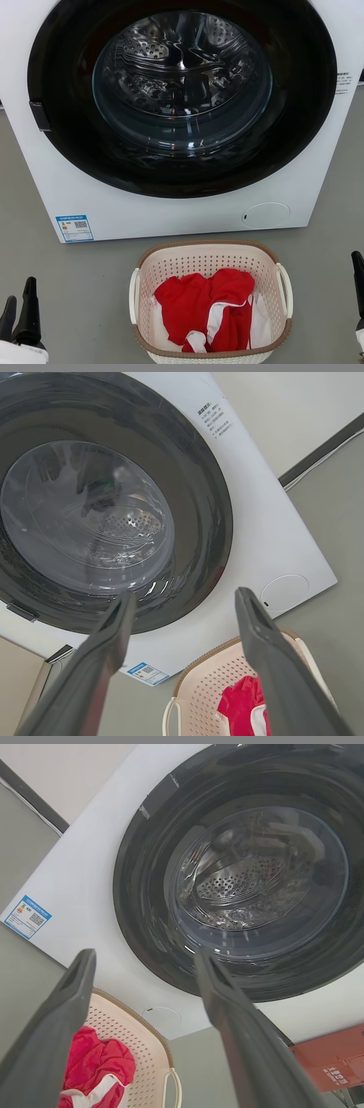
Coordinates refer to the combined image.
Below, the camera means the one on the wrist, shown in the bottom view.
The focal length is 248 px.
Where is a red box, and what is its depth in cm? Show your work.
Position in the image: (347, 1060)
Opposite edges: (338, 1031), (355, 1086)
Size in pixels = sqrt((355 - 338)**2 + (1086 - 1031)**2) = 58 px
Physical size ~ 23.2 cm
Depth = focal length * physical size / size in pixels = 248 * 23.2 / 58 = 99.2 cm
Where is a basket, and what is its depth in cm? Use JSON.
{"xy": [129, 1037], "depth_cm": 56.5}
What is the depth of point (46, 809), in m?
0.892
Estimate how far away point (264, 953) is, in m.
0.496
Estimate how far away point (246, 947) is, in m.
0.507
